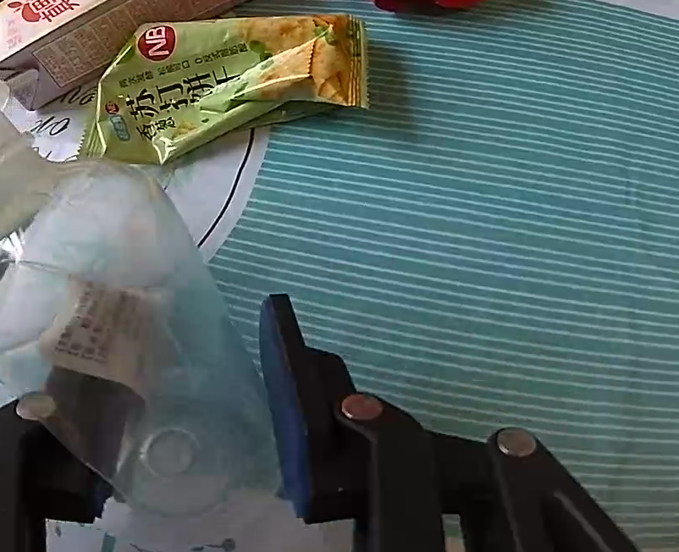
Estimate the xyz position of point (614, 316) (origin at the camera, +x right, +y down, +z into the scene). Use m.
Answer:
(0.099, 0.019, 0.167)

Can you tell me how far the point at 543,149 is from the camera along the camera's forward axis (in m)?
0.187

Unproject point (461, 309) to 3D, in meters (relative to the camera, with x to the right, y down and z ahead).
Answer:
(0.041, 0.012, 0.173)

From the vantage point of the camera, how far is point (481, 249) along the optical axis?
0.584ft

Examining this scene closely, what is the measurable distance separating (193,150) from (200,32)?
0.048 metres

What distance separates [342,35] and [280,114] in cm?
4.0

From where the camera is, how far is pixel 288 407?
0.090m

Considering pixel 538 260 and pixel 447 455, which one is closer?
pixel 447 455

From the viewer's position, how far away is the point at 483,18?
20.7cm

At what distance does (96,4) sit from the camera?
0.582 ft

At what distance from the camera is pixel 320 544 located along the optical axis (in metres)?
0.153

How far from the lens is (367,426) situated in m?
0.084

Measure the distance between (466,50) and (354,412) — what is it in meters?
0.170

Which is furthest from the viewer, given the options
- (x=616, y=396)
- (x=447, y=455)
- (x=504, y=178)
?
(x=504, y=178)

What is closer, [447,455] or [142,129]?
[447,455]

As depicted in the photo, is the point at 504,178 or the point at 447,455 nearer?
the point at 447,455

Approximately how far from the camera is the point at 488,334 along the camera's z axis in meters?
0.169

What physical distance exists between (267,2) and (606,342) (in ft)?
0.670

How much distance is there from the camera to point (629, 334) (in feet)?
0.540

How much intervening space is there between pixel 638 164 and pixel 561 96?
0.043 m

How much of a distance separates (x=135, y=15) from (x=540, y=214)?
18.6cm

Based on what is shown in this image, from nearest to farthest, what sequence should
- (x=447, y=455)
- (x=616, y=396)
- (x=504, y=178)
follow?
(x=447, y=455)
(x=616, y=396)
(x=504, y=178)

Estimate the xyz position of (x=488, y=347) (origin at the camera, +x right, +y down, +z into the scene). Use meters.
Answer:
(0.050, 0.025, 0.168)
